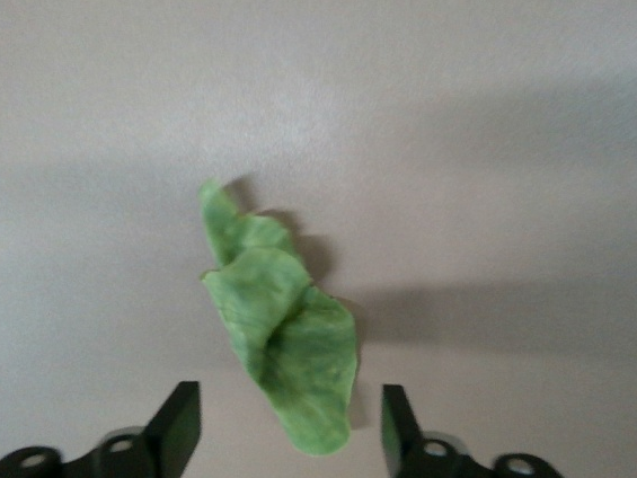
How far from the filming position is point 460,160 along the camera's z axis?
199mm

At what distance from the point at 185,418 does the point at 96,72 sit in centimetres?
18.5

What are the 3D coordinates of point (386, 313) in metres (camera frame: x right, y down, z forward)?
(0.035, 0.039, 0.223)

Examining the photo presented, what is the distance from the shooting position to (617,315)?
199 mm

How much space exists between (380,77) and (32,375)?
29.0cm

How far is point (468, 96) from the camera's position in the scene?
0.631ft

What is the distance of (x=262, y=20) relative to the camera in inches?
8.05

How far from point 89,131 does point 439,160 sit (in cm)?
18.5

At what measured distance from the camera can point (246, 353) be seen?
0.205 m

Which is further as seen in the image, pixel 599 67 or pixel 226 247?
pixel 226 247

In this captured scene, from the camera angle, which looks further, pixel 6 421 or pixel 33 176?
pixel 6 421

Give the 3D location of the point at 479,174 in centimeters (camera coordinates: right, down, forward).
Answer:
(7.3, -2.9, 19.8)

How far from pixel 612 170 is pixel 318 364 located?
6.18 inches

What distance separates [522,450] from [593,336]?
0.234ft

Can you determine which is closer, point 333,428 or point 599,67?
point 599,67

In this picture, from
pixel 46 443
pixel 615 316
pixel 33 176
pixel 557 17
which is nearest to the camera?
pixel 557 17

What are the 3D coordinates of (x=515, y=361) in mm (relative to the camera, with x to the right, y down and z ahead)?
(98, 61, 214)

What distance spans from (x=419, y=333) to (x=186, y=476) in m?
0.183

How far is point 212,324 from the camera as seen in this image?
248 millimetres

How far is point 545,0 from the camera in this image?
178 mm

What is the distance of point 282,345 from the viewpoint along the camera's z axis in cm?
21.1

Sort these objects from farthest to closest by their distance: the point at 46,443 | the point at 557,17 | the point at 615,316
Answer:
the point at 46,443 > the point at 615,316 > the point at 557,17

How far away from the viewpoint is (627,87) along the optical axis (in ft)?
0.585
